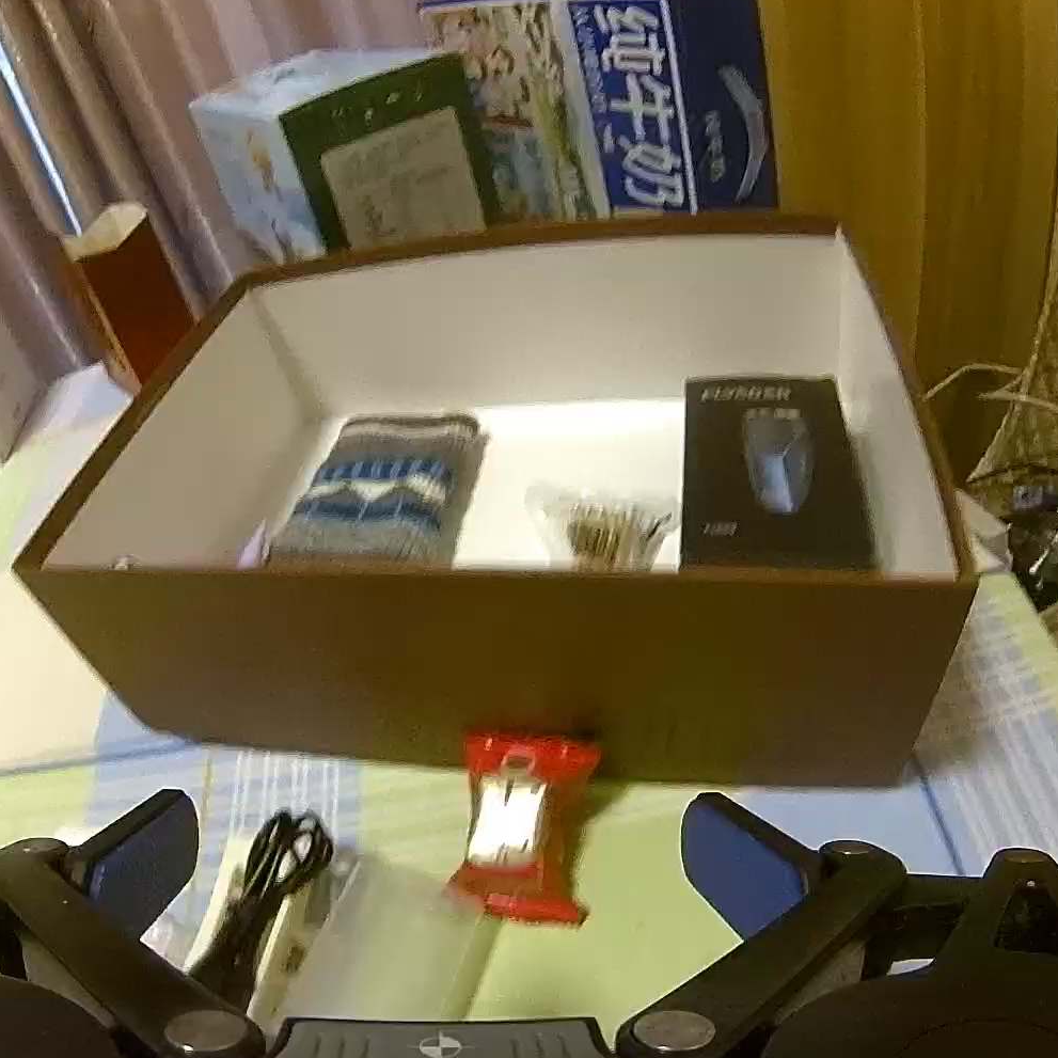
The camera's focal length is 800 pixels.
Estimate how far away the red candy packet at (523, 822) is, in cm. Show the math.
True size ≈ 6.6 cm
Edges: (516, 920), (531, 736)
Size in the image = sqrt((531 - 516)^2 + (920 - 736)^2) = 185 px
Distance from the camera = focal length * true size / size in the image = 800 * 6.6 / 185 = 28.5 cm
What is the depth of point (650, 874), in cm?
26.9
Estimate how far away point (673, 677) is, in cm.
23.7
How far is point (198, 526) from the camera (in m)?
0.41
